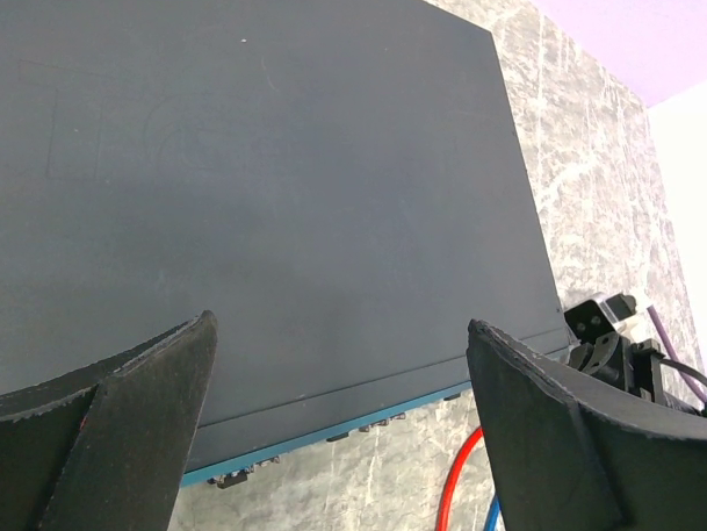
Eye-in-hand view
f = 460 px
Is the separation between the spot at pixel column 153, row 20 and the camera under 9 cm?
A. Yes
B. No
B.
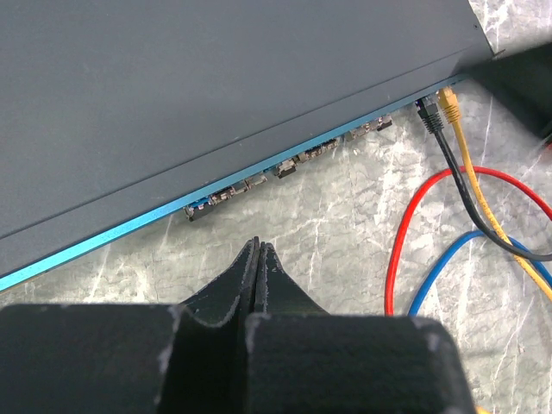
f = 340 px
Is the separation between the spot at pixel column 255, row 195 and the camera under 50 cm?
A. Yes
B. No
A.
